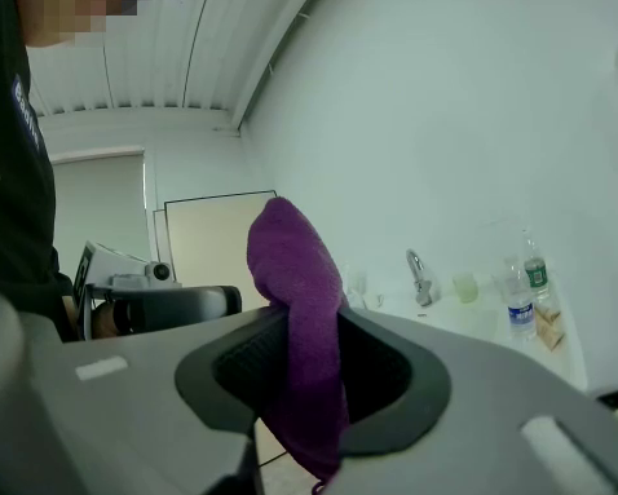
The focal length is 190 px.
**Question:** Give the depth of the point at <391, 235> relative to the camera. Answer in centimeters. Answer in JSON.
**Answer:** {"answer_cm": 87.5}

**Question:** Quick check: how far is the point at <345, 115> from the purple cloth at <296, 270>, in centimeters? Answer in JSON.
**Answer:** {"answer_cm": 107.3}

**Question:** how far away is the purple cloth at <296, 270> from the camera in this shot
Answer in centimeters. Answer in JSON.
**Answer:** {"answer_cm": 10.5}

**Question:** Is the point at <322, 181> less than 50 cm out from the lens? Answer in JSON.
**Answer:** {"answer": false}

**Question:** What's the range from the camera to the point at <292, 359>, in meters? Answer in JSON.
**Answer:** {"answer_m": 0.097}

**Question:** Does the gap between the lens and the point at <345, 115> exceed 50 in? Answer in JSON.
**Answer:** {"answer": false}

